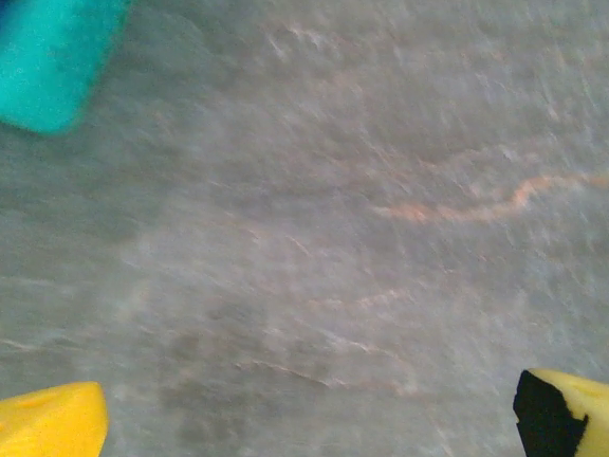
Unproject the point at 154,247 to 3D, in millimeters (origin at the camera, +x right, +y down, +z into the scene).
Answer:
(-80, 10, 222)

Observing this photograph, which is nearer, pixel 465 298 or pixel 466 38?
pixel 465 298

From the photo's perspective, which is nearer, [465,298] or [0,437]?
[0,437]

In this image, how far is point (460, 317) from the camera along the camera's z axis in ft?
0.790

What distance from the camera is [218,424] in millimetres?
209

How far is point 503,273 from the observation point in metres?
0.251

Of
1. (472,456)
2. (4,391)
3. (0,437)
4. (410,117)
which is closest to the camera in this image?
(0,437)

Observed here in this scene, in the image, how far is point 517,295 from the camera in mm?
249

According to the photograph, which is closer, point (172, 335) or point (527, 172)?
point (172, 335)

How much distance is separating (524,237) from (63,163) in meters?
0.273

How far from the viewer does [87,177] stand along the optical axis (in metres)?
0.224

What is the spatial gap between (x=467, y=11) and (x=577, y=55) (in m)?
0.085

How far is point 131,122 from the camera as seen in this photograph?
234 millimetres

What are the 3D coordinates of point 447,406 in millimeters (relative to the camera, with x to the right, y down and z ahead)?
(80, 100, 229)

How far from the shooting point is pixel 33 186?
0.716ft

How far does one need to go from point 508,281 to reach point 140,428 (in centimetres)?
22.1

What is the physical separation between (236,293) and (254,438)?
0.075 meters

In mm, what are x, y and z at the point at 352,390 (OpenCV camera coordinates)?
(26, 88, 223)

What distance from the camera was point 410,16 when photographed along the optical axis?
0.278 m

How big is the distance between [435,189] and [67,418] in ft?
0.735

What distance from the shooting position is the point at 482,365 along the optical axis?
0.777ft

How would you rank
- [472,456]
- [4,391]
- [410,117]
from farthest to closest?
[410,117], [472,456], [4,391]
